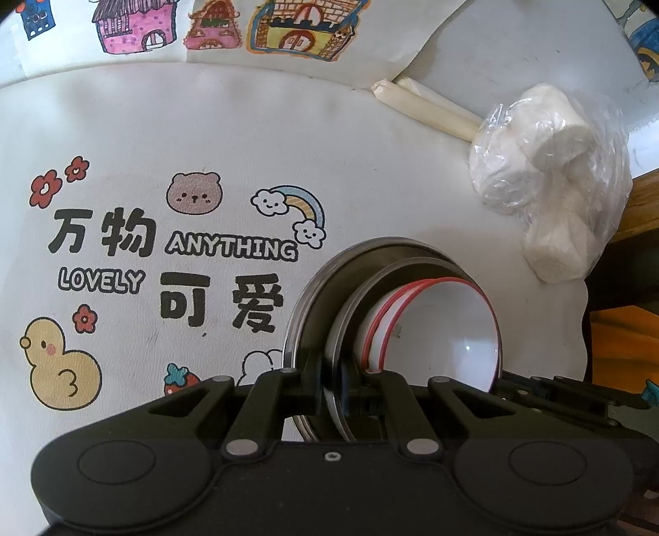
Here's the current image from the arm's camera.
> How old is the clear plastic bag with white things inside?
I can't tell the bag's age from the photo.
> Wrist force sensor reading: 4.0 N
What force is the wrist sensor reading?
The wrist force sensor is reading 4.0 N.
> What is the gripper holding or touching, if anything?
The gripper's jaws are at a nested stack of round metal and white dishes, and seem to be gripping or touching it.
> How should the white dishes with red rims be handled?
Grip them gently and keep them level, since they could chip or break if dropped.
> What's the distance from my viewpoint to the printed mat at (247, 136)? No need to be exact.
21 cm
